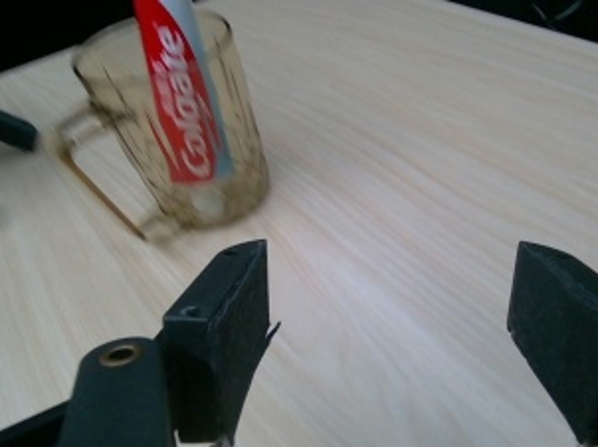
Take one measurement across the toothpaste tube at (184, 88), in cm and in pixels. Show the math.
Actual size ≈ 2.6 cm
Edges: (155, 95), (211, 82)
Apparent size = √((211 − 155)² + (95 − 82)²) = 57 px
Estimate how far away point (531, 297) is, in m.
0.09
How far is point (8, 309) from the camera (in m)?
0.24
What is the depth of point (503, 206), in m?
0.26
